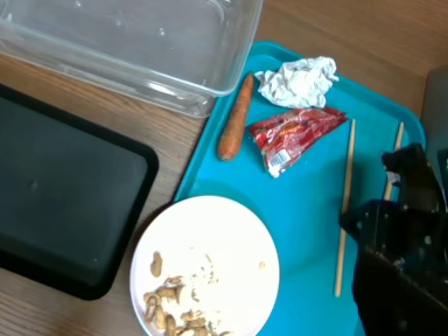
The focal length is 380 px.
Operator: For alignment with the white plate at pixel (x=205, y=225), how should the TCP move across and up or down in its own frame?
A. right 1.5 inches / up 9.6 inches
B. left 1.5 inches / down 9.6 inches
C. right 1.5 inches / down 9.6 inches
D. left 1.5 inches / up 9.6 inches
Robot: C
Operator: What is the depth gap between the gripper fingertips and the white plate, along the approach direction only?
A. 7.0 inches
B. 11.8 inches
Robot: B
